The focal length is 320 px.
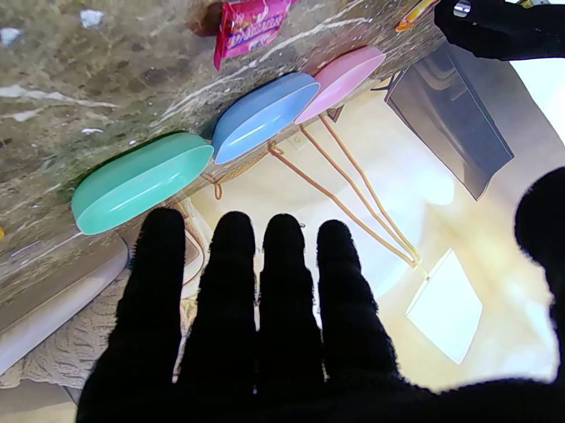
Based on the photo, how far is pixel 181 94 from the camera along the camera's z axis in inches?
8.53

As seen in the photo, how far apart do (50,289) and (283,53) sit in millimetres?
449

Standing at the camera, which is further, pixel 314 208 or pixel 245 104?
pixel 314 208

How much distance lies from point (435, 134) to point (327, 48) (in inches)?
30.02

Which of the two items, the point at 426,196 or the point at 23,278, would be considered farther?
the point at 426,196

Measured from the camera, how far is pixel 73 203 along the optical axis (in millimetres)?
236

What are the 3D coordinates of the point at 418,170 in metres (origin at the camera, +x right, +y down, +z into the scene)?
(0.379, -0.115, 0.907)

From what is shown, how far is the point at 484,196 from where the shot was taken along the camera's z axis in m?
0.98

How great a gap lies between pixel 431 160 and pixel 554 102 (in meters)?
0.57

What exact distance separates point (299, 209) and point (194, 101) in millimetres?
534

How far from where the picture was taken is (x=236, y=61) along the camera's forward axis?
0.22 meters

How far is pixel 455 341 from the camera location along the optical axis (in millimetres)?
818

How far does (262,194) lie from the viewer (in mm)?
731

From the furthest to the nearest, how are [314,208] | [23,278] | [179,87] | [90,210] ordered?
1. [314,208]
2. [23,278]
3. [90,210]
4. [179,87]

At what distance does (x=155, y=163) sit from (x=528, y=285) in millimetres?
1113

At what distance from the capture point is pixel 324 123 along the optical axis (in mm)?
827

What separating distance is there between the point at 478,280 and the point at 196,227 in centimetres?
76.9

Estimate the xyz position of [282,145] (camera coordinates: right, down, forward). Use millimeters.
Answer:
(0, -157, 766)

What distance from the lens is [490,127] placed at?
1.06 m

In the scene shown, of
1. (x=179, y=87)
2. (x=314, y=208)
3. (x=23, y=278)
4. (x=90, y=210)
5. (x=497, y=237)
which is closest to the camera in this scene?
(x=179, y=87)

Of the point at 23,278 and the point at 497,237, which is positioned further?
the point at 497,237

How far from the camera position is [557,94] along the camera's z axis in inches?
42.46

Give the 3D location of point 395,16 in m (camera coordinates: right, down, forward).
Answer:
(0.126, -0.218, 0.359)
